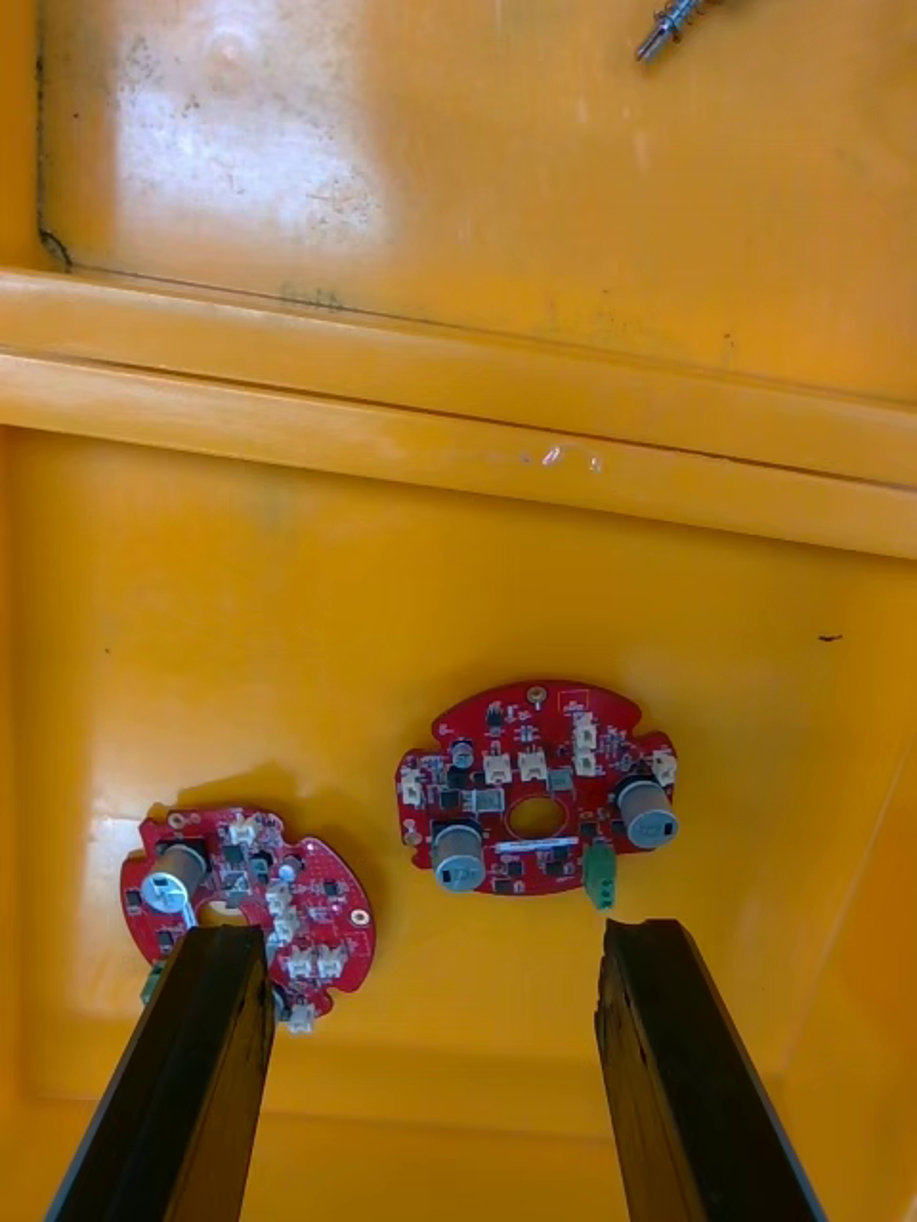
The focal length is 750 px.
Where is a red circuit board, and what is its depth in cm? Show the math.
Location: (516, 745)
Edge pixels: (396, 787), (673, 787)
Span in the image = 673 - 396 = 277 px
Physical span ≈ 9.2 cm
Distance from the camera = focal length × physical span / span in the image = 750 × 9.2 / 277 = 24.9 cm
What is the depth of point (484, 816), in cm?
25.2
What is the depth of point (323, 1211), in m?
0.28
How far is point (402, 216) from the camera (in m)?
0.20
